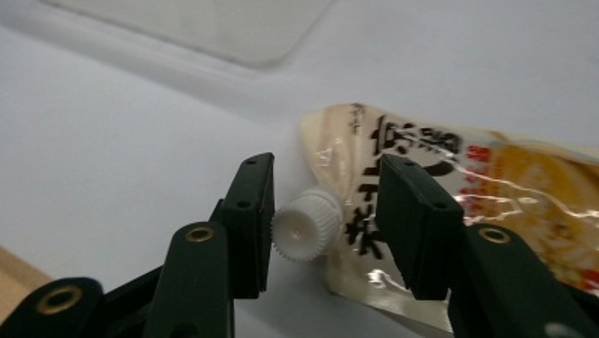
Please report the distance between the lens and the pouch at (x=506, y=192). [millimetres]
About 117 millimetres.
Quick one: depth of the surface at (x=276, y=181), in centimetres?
About 14.6 centimetres.
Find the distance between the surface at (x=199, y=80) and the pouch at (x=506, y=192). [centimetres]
About 15.6 centimetres.
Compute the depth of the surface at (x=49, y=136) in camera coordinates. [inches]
About 6.4 inches.
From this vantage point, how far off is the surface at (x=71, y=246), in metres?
About 0.132 metres.
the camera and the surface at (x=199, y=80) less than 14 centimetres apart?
No.
